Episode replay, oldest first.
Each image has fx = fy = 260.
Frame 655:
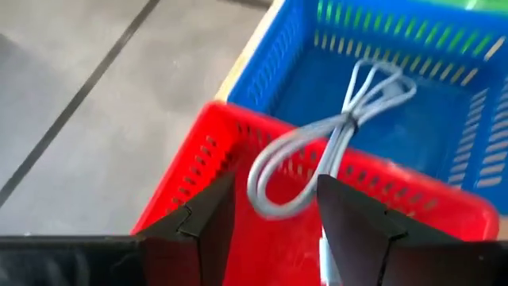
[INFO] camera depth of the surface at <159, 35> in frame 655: 1.6m
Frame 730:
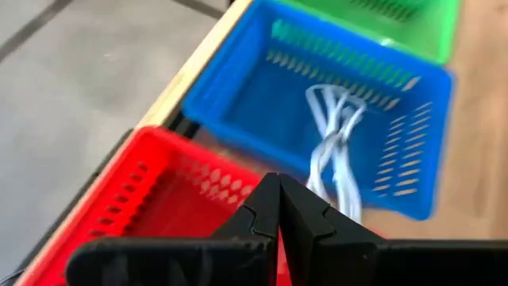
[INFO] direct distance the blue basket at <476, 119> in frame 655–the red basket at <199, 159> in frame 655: 0.2m
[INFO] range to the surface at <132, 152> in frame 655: 1.3m
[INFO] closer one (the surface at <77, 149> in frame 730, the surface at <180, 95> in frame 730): the surface at <180, 95> in frame 730
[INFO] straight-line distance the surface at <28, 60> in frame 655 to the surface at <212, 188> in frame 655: 2.3m
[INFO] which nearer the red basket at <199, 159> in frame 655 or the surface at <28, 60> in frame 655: the red basket at <199, 159> in frame 655
